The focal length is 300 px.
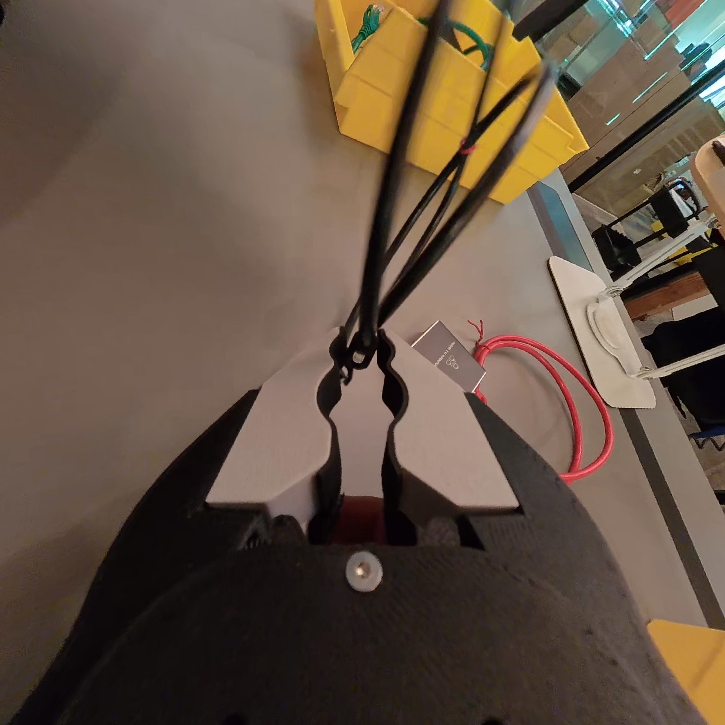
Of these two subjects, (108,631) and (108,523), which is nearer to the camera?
(108,631)

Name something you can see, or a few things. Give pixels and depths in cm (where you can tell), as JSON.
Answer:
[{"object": "yellow plastic bin", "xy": [451, 129], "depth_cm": 31.2}, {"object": "looped black cable", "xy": [443, 204]}]

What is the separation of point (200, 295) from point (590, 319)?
475 millimetres

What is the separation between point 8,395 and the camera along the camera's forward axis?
12.6 centimetres

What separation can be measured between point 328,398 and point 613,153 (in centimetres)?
202.9

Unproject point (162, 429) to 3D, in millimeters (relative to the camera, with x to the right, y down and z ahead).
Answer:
(-97, 33, 148)

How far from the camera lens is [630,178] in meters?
3.001

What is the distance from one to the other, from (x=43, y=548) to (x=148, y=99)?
0.889 ft

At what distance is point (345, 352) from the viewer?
4.81 inches

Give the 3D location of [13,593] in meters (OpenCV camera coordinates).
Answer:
(-0.125, 0.083, 0.109)

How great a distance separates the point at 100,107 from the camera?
191 millimetres

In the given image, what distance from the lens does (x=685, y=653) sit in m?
0.220

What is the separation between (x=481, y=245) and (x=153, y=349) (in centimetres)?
34.9

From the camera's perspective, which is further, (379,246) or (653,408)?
(653,408)

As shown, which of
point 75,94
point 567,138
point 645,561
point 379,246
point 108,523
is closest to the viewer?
point 379,246

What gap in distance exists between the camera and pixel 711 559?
0.361m

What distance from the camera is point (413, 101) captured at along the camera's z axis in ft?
0.258

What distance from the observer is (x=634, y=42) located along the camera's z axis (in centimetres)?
235.0
